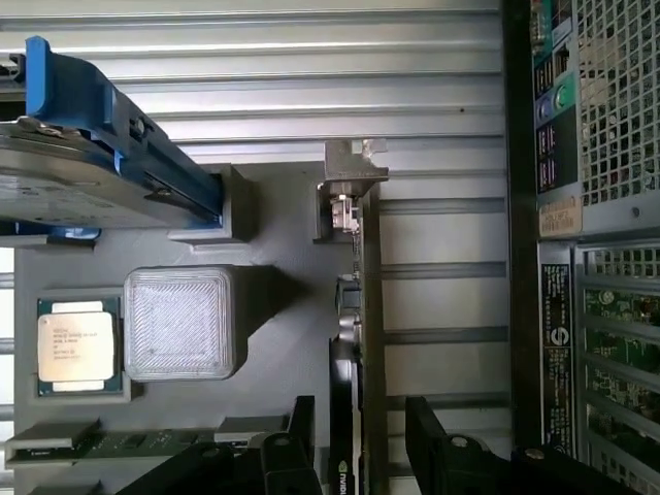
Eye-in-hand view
Tell me how far it is between point (164, 425) and point (165, 141).
A. 0.17 m
B. 0.34 m
C. 0.05 m
D. 0.09 m

A

Give an estimate of the distance between point (585, 301) and point (549, 208).
A. 0.06 m
B. 0.03 m

A

Which is farther away in this picture, point (585, 301) or point (99, 118)?
A. point (585, 301)
B. point (99, 118)

A

Range to point (165, 141)?
A. 0.07 m
B. 0.14 m
C. 0.03 m

B

In terms of distance to the camera, which is greater: point (549, 208) or point (238, 136)?
A. point (238, 136)
B. point (549, 208)

A

